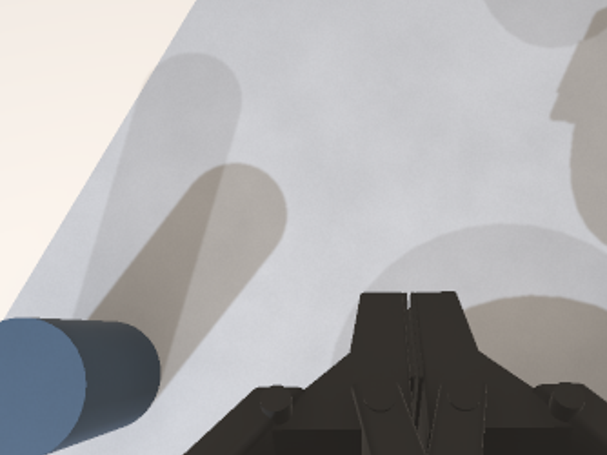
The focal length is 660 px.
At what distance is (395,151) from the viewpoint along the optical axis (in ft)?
0.719

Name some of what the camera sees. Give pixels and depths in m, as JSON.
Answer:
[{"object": "cylinder", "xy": [49, 384], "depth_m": 0.165}]

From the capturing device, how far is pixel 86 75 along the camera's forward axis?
238mm

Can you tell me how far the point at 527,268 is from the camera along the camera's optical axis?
208 mm

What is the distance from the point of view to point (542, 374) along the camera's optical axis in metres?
0.202

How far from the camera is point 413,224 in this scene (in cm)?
21.5

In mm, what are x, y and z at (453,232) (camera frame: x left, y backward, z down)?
(-49, -213, 1)

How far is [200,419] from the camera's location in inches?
8.40

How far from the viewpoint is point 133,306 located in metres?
0.222

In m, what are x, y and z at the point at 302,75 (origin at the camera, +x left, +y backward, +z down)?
(0.000, -0.228, -0.052)

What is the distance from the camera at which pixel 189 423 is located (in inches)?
8.41
